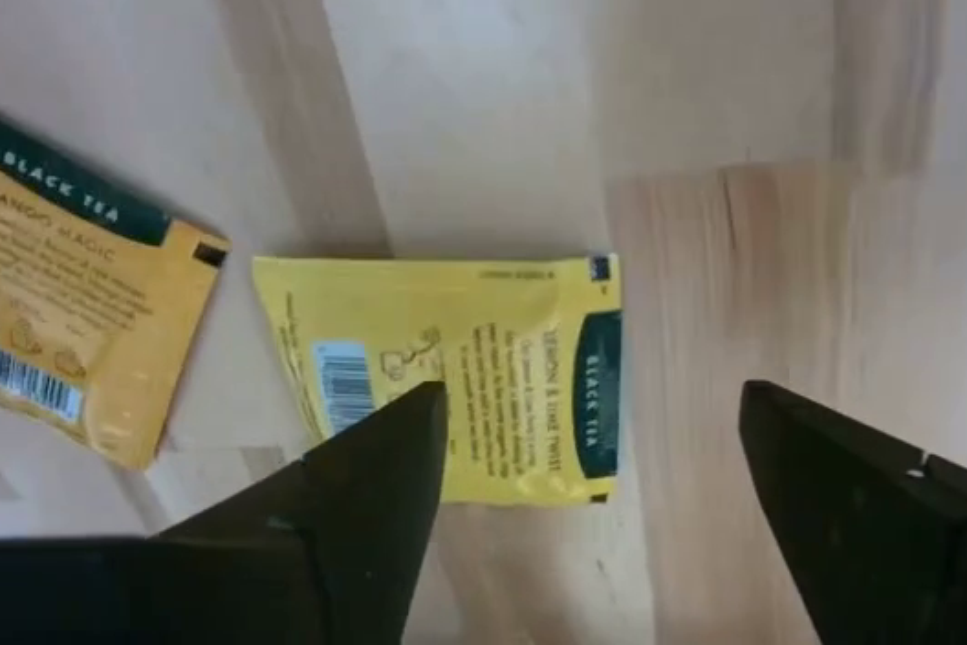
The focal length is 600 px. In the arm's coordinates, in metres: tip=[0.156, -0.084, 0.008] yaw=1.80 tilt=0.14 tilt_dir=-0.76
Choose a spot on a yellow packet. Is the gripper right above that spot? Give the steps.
Yellow packet: at (500, 327)
Where the gripper would land: (611, 366)
Gap right in the image ≈ -0.024 m
Gap up in the image ≈ 0.009 m
Image right, in the arm's axes = (cos(yaw), sin(yaw)) = (cos(1.80), sin(1.80)) = (-0.227, 0.974)
Image up, in the arm's axes = (-sin(yaw), cos(yaw)) = (-0.974, -0.227)
Move = gap right × image right + gap up × image up = -0.024 × (-0.227, 0.974) + 0.009 × (-0.974, -0.227) = (-0.003, -0.025) m
New position = tip + move = (0.156, -0.084) + (-0.003, -0.025) = (0.153, -0.109) m
Length of the move = √((-0.003)² + (-0.025)²) = 0.025 m
Lined up (within 0.02 m)? 0.025 ≥ 0.02, so no
